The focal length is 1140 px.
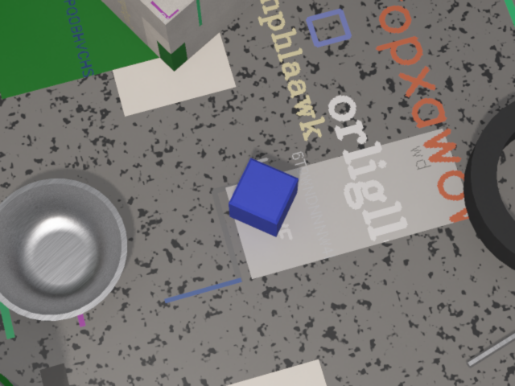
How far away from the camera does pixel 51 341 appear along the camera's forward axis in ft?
2.02

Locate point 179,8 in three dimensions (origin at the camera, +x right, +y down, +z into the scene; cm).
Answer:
(-4.1, -9.8, 60.4)

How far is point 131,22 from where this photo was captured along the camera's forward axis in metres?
0.66

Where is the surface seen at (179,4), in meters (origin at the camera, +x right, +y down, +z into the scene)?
(-0.041, -0.100, 0.604)

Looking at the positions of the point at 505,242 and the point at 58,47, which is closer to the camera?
the point at 505,242

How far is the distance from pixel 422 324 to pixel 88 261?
185 mm

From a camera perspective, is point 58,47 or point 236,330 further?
point 58,47

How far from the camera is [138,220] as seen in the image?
2.082 ft

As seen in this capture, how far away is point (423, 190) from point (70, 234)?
198 mm

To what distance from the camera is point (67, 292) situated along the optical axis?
0.62 m

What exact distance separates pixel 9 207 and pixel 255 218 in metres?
0.13

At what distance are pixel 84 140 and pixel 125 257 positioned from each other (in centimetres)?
8.4

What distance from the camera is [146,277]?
24.60 inches

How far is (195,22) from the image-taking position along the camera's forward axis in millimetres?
631

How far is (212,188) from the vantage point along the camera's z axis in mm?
640

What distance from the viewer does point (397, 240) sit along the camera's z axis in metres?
0.63
